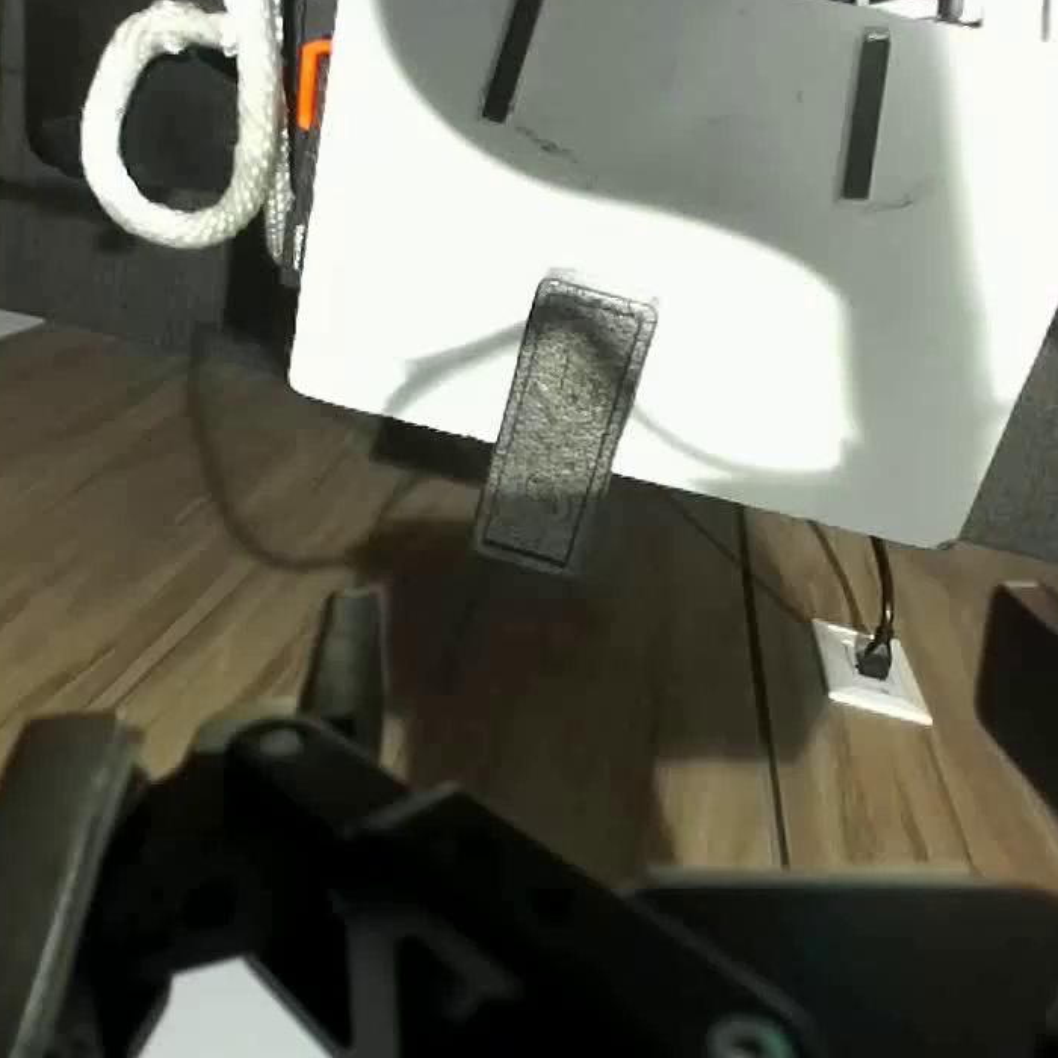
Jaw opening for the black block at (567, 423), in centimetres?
Looks like 4.8 cm.
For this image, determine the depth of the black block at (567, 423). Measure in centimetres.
Looks like 45.3 cm.
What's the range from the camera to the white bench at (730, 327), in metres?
About 0.455 m from the camera.
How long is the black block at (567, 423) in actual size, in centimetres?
Estimated 11.9 cm.
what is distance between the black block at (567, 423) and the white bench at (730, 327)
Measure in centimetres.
About 7.8 cm.
